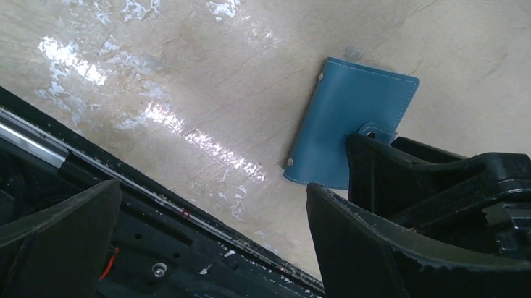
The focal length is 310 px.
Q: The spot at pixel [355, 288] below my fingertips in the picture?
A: yes
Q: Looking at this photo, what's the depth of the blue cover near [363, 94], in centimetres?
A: 23 cm
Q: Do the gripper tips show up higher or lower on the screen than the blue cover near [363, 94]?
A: lower
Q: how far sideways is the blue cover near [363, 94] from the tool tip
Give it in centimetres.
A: 11 cm right
